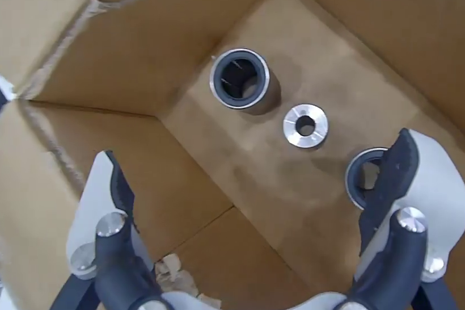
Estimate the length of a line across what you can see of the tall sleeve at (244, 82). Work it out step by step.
Real size: about 5.0 cm
Endpoints: (218, 100), (268, 67)
Size in pixels = sqrt((268 - 218)^2 + (100 - 67)^2) = 60 px
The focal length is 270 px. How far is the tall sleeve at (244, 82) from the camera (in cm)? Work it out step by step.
Distance = focal length * real size / size in pixels = 270 * 5.0 / 60 = 22.5 cm
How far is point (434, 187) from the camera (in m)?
0.080
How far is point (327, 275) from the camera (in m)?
0.276
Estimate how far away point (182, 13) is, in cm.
22.7
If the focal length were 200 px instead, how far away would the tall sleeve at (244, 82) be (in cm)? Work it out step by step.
Distance = focal length * real size / size in pixels = 200 * 5.0 / 60 = 16.7 cm
